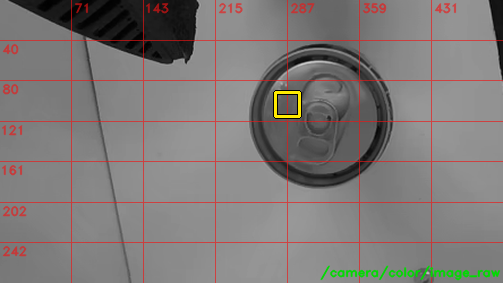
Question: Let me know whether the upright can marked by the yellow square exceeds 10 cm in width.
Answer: Nope.

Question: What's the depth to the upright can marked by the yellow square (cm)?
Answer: Somewhere near 17.3 cm.

